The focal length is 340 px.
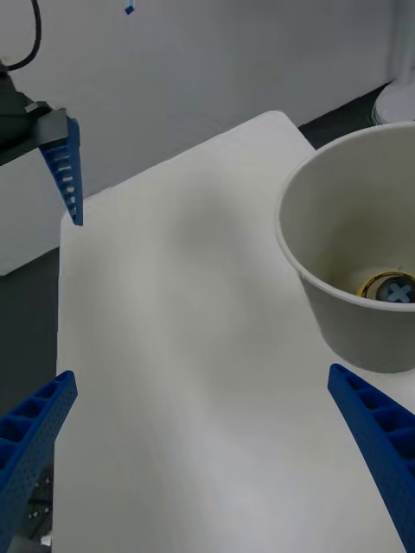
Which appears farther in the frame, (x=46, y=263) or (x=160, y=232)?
(x=46, y=263)

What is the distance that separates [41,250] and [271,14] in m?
1.656

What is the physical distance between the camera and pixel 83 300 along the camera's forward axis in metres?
0.683

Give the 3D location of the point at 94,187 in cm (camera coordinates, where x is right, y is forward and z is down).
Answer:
(-57.1, 177.3, -48.3)

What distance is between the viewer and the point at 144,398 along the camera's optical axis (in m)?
0.523

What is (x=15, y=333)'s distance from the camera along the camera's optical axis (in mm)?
1804

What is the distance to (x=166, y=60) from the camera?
1.430 m

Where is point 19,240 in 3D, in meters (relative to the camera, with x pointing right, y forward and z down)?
(-1.034, 1.892, -0.217)

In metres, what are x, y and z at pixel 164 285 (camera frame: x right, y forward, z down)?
(-0.073, 0.632, 0.012)

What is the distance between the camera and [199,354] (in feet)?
1.748

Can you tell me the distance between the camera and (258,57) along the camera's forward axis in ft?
4.998

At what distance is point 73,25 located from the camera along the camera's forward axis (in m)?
1.260

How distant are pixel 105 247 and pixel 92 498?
1.544 ft

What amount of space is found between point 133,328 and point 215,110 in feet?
4.605

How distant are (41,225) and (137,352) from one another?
1553 mm

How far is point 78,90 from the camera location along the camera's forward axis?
141.9 centimetres

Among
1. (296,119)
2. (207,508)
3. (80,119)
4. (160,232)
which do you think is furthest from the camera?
(296,119)

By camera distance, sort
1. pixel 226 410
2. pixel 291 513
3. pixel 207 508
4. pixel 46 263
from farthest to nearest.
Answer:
pixel 46 263
pixel 226 410
pixel 207 508
pixel 291 513

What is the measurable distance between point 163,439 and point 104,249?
1.400 ft

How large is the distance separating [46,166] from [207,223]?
1.285 meters

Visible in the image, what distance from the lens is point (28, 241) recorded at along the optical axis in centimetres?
191.2

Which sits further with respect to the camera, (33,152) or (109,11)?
(33,152)
